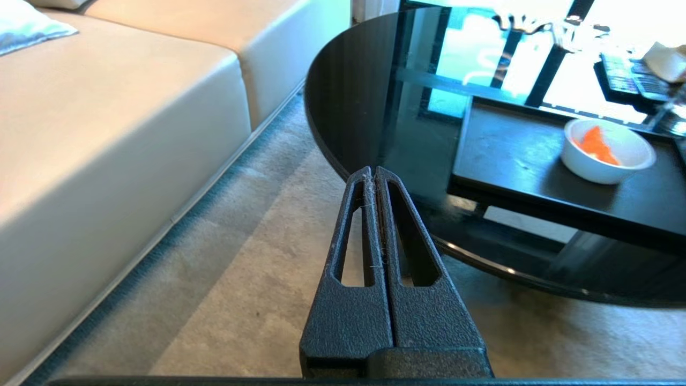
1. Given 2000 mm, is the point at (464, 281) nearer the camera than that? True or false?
true
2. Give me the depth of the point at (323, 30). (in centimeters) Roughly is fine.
139 cm
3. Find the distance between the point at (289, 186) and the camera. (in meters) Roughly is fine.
1.16 m
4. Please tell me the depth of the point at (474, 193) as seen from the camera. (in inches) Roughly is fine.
21 in
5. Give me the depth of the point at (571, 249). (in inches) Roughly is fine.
18 in
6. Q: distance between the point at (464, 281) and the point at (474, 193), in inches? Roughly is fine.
18 in
